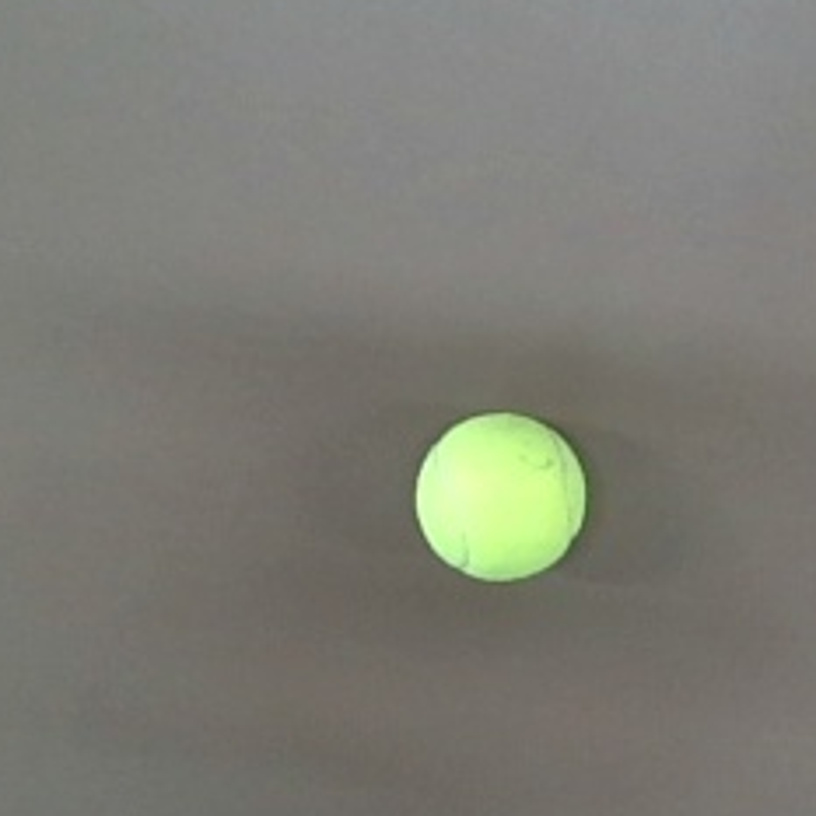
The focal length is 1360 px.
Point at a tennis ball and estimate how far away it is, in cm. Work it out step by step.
Location: (502, 492)
Opposite edges: (415, 497), (586, 497)
Span in the image = 586 - 415 = 171 px
Actual span ≈ 6.8 cm
Depth = focal length · actual span / span in the image = 1360 · 6.8 / 171 = 54.1 cm
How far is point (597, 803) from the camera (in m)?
0.611
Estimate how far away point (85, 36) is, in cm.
51.3
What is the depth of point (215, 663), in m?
0.593
